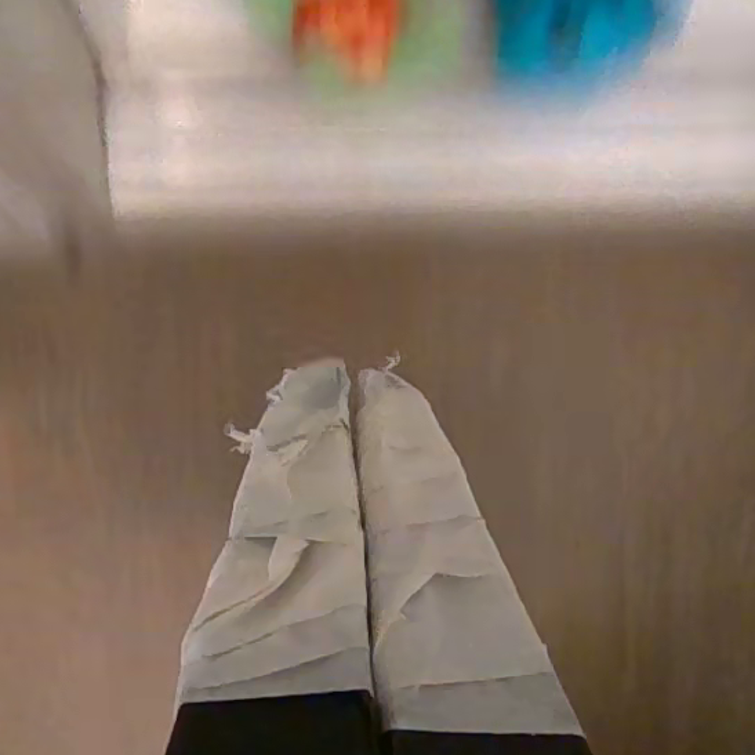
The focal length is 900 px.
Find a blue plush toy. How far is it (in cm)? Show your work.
Position in the image: (590, 6)
Opposite edges: (493, 9), (682, 9)
Size in the image = 682 - 493 = 189 px
Real size ≈ 12.0 cm
Distance from the camera = focal length * real size / size in the image = 900 * 12.0 / 189 = 57.1 cm
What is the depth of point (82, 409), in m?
0.698
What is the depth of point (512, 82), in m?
0.628
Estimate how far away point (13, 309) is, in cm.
69.6
